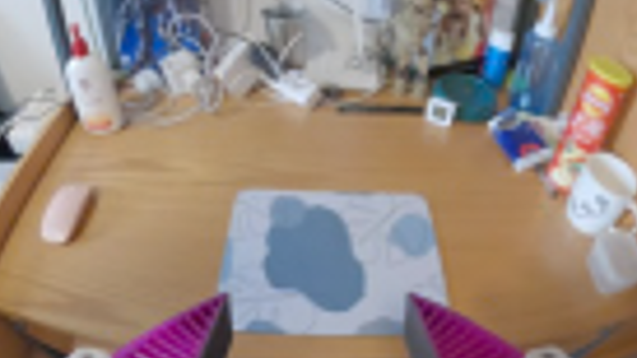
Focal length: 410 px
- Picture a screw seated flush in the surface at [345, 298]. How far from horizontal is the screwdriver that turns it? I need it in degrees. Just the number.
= 89
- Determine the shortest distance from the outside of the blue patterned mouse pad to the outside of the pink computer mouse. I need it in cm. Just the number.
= 22
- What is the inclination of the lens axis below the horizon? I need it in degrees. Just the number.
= 45
